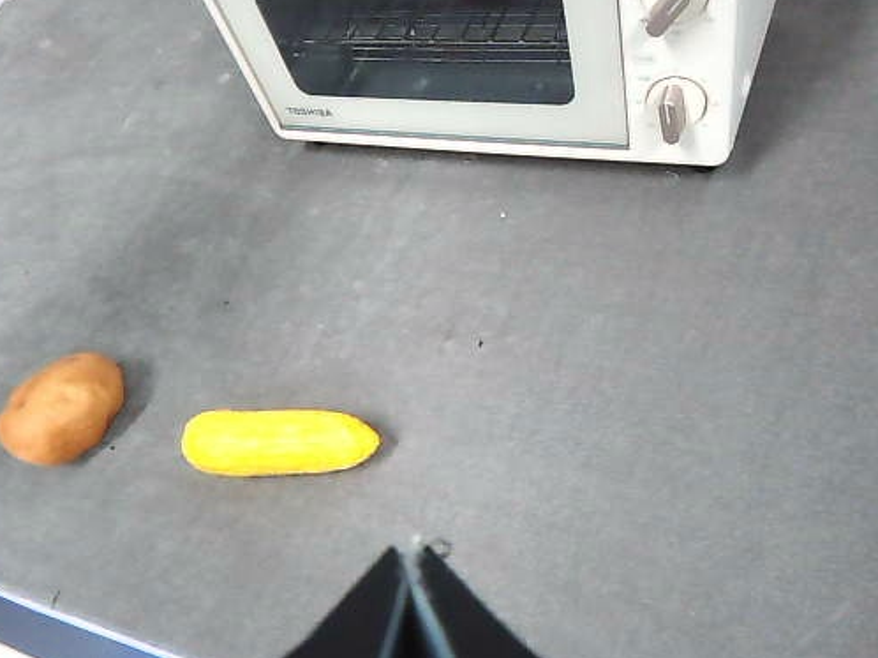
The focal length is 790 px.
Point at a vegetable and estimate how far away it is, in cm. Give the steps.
Position in the image: (60, 408)
Opposite edges: (37, 370), (90, 450)
Apparent size = √((90 - 37)² + (450 - 370)²) = 96 px
True size ≈ 6.7 cm
Depth = focal length · true size / apparent size = 790 · 6.7 / 96 = 55.1 cm
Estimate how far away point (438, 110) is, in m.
0.582
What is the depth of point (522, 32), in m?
0.501
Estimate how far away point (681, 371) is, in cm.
49.1
